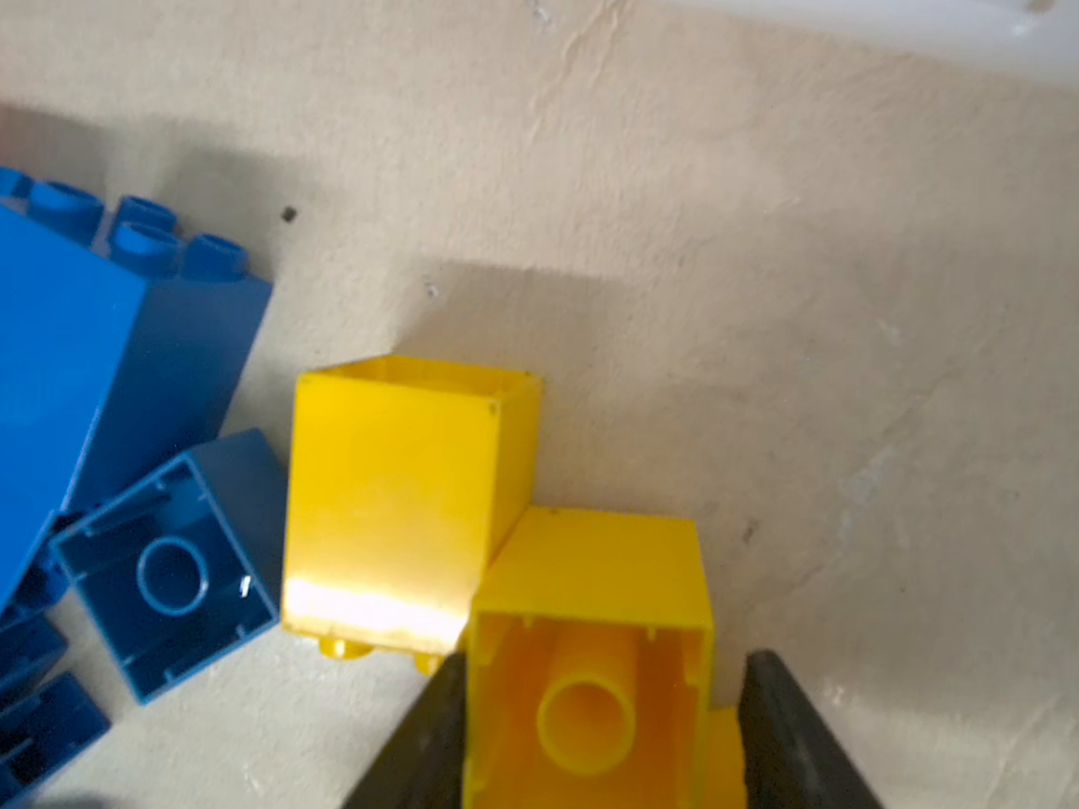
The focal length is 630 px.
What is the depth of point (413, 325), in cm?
12.6
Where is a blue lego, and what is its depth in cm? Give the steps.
Position in the image: (171, 559)
Endpoints: (147, 476), (245, 641)
Apparent size = √((245 - 147)² + (641 - 476)²) = 192 px
Physical size ≈ 3.2 cm
Distance = focal length · physical size / apparent size = 630 · 3.2 / 192 = 10.5 cm
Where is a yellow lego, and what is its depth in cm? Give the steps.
Position in the image: (594, 620)
Endpoints: (468, 675), (706, 696)
Apparent size = √((706 - 468)² + (696 - 675)²) = 239 px
Physical size ≈ 3.2 cm
Distance = focal length · physical size / apparent size = 630 · 3.2 / 239 = 8.4 cm
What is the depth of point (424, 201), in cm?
12.4
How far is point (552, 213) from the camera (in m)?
0.122
